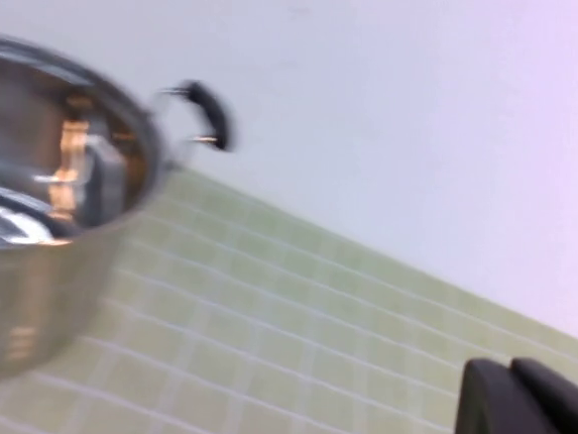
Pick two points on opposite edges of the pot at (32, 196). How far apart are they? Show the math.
True size ≈ 21.3 cm
Edges: (59, 56), (59, 348)
Size in the image = 348 - 56 = 292 px
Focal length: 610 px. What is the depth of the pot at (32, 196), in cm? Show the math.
Distance from the camera = focal length · true size / size in the image = 610 · 21.3 / 292 = 44.5 cm
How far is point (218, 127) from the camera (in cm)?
43.1
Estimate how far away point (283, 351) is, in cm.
49.7
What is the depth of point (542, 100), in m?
0.55
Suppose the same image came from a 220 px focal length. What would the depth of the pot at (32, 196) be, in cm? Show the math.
Distance from the camera = focal length · true size / size in the image = 220 · 21.3 / 292 = 16.0 cm
